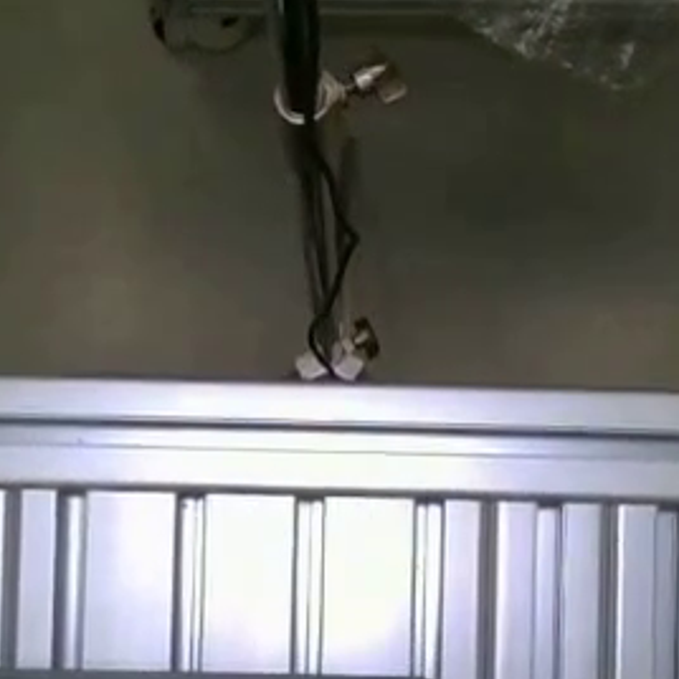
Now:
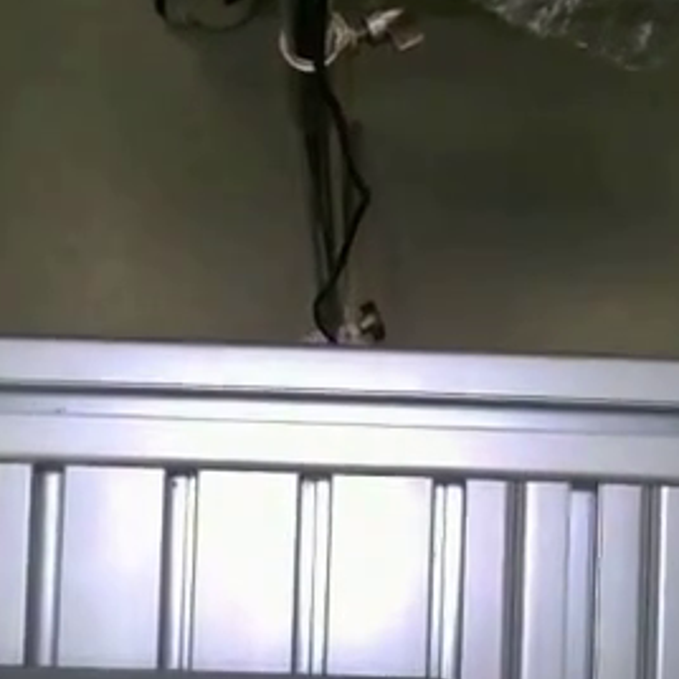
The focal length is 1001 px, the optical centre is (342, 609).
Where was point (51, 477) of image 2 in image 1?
[74, 501]
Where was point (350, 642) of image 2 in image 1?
[343, 645]
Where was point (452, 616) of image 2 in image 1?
[433, 622]
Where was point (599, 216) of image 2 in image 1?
[585, 229]
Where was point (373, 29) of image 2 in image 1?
[360, 83]
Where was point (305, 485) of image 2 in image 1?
[301, 506]
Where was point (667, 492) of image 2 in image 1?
[625, 510]
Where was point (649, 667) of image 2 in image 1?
[609, 666]
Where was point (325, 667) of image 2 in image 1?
[320, 668]
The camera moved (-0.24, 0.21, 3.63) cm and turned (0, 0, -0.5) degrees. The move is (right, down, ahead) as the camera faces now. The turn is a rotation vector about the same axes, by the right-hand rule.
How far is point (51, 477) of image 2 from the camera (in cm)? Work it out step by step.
In image 1: (74, 501)
Lens distortion: small
Without the rotation = (74, 501) rotated by (0, 0, 0.5) degrees = (75, 499)
Disparity in x = 75 - 51 = 24 px
Pixels from centre = 75 - 342 = -267 px
Depth = (focal length * move right - pixels from centre * move ahead) / disparity = (1001 * (-0.24) - (-267) * 3.63) / 24 = (-240.24 - (-969.21)) / 24 = 728.97 / 24 = 30.4 cm
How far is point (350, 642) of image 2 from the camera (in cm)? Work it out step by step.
In image 1: (343, 645)
Lens distortion: small
Without the rotation = (343, 645) rotated by (0, 0, 0.5) degrees = (343, 645)
Disparity in x = 343 - 350 = -7 px, too small to triangulate
Depth by eye ≈ 29.3 cm
